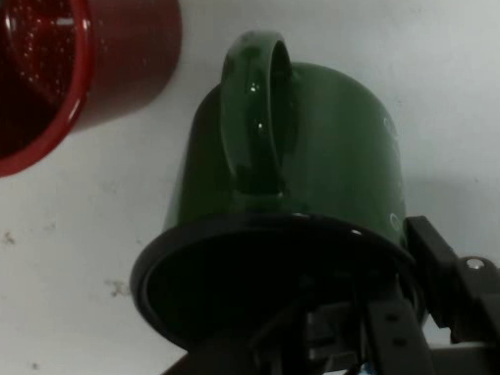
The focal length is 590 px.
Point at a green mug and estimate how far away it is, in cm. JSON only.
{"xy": [289, 201], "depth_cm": 14.5}
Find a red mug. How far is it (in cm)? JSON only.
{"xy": [87, 15], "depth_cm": 17.5}
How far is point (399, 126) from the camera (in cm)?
25.5
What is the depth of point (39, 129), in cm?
25.4
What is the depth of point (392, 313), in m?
0.12
